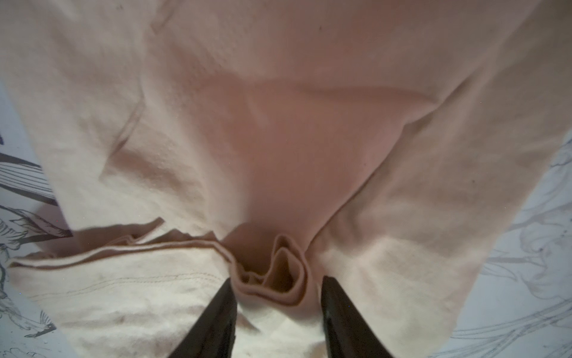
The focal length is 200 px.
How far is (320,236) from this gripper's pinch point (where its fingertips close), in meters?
0.031

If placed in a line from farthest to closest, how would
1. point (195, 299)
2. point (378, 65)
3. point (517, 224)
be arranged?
point (195, 299) > point (517, 224) > point (378, 65)

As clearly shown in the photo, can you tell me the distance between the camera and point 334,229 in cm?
10.5

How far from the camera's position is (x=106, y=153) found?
0.323 feet

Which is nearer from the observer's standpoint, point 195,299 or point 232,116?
point 232,116

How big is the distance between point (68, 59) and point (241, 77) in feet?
0.251

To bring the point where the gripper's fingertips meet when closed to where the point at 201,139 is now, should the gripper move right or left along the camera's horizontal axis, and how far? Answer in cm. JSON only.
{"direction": "left", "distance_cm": 3.6}

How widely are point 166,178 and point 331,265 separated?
3.70 inches

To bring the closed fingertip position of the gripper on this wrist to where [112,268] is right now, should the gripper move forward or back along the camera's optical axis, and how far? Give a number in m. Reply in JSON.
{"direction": "forward", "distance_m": 0.028}

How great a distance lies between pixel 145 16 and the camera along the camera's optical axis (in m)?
0.079

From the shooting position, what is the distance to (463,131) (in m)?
0.084

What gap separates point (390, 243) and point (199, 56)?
11.8cm

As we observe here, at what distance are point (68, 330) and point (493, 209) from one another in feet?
0.902

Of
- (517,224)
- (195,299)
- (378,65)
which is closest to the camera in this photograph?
(378,65)

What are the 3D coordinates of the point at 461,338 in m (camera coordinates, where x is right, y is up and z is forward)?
(0.116, -0.097, 0.129)

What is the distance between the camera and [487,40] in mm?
71

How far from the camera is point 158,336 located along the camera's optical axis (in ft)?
0.488

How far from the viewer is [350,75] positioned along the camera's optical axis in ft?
0.263

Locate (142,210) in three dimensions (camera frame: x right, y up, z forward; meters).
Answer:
(-0.077, -0.018, 0.111)

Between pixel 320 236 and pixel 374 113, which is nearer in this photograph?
pixel 374 113

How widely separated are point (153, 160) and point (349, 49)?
0.098 m

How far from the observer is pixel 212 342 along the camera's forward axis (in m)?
0.065

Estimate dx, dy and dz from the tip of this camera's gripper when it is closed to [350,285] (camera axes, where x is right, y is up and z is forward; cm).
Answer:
(3.8, -0.6, 1.6)

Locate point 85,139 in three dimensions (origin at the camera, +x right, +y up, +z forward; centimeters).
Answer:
(-9.4, 1.6, 9.7)

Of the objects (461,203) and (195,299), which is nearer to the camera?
(461,203)

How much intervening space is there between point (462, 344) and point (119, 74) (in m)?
0.241

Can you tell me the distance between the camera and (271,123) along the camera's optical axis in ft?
0.278
